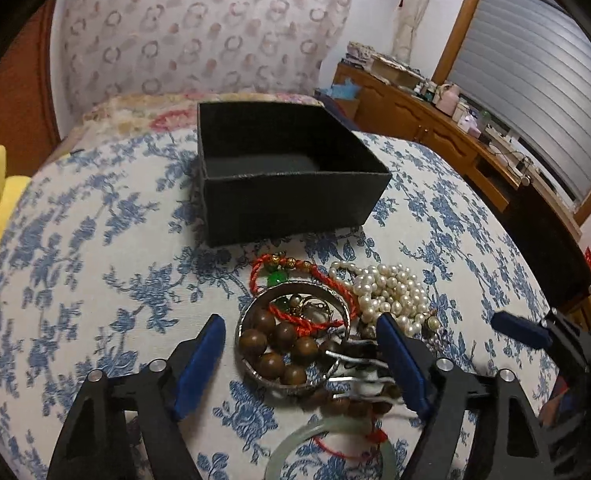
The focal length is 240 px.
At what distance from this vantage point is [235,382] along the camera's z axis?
105mm

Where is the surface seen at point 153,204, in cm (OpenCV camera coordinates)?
(-11.4, -3.0, 16.8)

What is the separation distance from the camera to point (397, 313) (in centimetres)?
13.5

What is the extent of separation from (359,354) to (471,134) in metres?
1.556

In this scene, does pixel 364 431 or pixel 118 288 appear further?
pixel 118 288

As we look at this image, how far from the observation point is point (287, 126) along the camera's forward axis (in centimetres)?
22.8

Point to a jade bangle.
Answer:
(329, 456)

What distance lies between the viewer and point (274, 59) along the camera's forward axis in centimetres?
156.4

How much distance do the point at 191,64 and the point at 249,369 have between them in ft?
6.751

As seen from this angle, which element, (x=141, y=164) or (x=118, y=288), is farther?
(x=141, y=164)

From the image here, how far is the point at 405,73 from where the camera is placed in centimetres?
127.6

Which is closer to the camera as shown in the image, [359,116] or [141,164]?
[141,164]

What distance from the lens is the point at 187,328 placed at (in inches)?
4.65

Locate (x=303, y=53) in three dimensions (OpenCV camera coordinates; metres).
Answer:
(0.058, -1.581, 1.577)

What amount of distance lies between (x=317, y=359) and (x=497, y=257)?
0.930 ft

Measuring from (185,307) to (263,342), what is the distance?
0.054m

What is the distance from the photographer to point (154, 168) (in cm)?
19.6

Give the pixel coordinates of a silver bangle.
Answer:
(291, 336)

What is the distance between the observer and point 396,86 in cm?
135.2

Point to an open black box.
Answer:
(286, 172)
